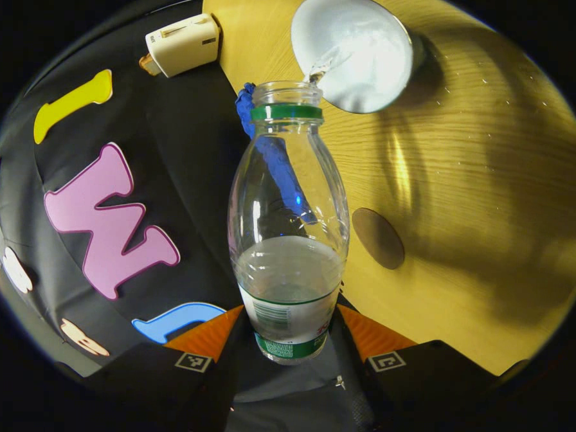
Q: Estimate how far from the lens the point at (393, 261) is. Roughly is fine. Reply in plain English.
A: Close to 23 cm.
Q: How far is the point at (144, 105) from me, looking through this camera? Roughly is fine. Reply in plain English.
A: 36 cm, roughly.
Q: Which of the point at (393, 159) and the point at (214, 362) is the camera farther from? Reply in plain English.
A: The point at (393, 159) is further.
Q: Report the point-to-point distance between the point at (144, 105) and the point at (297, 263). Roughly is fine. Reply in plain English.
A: approx 58 cm
